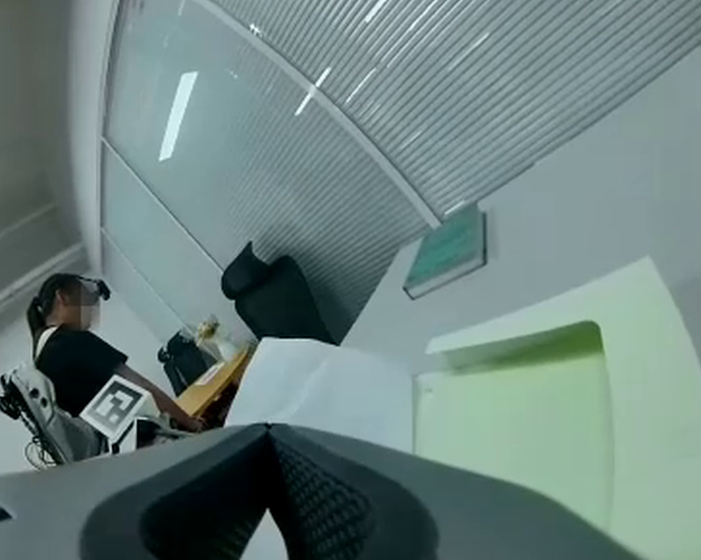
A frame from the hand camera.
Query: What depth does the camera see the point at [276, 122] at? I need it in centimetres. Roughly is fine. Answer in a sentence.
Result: In this image, the depth of the point at [276, 122] is roughly 95cm.
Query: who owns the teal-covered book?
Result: can't tell from the photo
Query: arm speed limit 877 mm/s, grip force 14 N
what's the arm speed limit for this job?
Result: 877 mm/s
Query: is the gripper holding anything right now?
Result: no, it looks empty
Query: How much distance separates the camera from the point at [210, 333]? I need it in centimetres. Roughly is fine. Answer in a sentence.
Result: The range from the camera to the point at [210, 333] is 156cm.
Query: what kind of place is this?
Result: It looks like an indoor office or lab space with a glass partition and ribbed panels or blinds.
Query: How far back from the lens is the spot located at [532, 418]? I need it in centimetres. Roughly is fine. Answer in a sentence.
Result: Measured from the camera, the spot located at [532, 418] is 24cm away.
